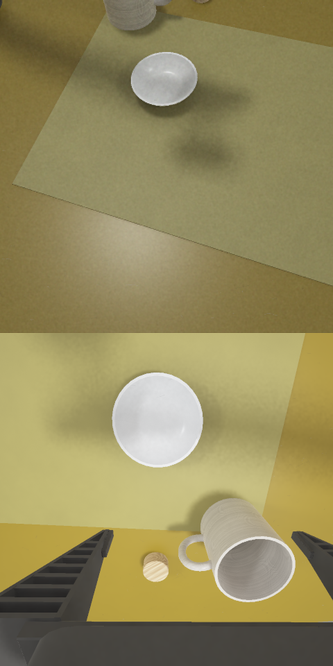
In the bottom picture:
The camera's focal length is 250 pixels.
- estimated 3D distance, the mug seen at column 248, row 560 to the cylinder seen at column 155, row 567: 13.2 centimetres
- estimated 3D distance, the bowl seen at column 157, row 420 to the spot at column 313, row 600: 40.0 centimetres
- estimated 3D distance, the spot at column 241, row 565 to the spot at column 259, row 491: 10.6 centimetres
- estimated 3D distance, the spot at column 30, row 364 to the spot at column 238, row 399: 24.2 centimetres
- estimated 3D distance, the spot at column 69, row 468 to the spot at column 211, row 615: 33.9 centimetres
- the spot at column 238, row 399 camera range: 29.5 centimetres
